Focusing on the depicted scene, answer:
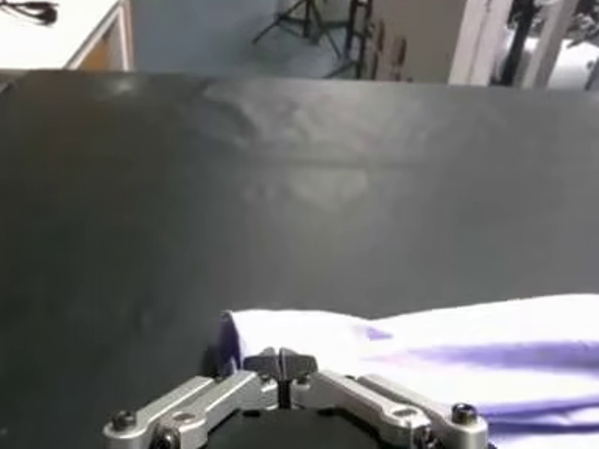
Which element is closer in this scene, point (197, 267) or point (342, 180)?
point (197, 267)

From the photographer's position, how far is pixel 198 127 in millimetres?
484

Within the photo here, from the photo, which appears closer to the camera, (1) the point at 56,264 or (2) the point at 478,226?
(1) the point at 56,264

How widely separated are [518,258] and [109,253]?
0.279 m

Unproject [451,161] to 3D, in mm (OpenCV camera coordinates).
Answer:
(134, -56, 471)

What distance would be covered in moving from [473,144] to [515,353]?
0.930 feet

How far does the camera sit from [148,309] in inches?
11.53

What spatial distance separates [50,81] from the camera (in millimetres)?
543

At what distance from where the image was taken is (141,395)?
24.6cm

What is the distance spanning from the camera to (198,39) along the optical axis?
3.331 m

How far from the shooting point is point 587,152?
51.1 cm

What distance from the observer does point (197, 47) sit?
3.189m

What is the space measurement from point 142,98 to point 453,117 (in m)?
0.322

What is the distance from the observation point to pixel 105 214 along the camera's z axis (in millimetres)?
362

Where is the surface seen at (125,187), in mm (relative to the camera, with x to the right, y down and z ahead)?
(-136, -29, 391)

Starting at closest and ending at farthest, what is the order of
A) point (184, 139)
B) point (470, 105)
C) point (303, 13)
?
point (184, 139) < point (470, 105) < point (303, 13)

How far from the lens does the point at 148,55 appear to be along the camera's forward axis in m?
3.027

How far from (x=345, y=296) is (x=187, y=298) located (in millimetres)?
96

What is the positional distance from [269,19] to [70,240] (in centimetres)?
378.3

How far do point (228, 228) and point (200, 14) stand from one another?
3.834m

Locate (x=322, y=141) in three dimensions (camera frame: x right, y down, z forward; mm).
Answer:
(20, -77, 480)

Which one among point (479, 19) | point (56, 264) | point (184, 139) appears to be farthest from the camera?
point (479, 19)

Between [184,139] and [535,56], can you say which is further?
[535,56]
